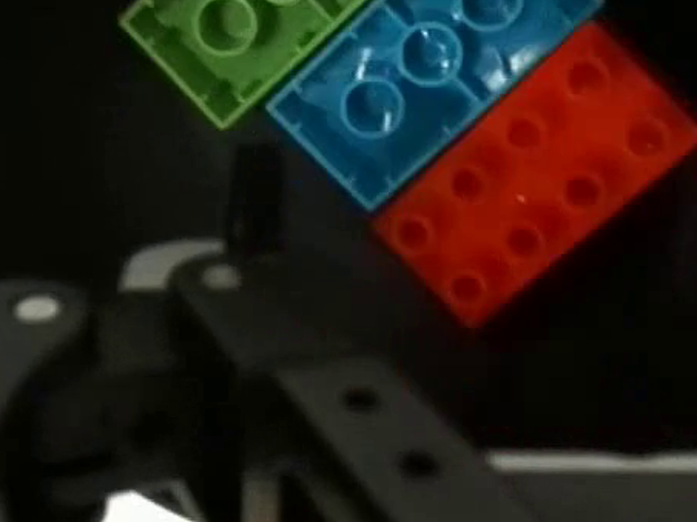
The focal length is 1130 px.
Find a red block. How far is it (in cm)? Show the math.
Position in the image: (589, 130)
Edge pixels: (425, 281), (650, 75)
Size in the image = √((650 - 425)² + (281 - 75)²) = 305 px
Physical size ≈ 5.8 cm
Distance = focal length × physical size / size in the image = 1130 × 5.8 / 305 = 21.5 cm
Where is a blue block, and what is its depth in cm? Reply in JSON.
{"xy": [486, 2], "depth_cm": 21.3}
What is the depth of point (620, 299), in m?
0.233
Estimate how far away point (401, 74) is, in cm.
21.8
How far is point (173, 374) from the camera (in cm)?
11.5
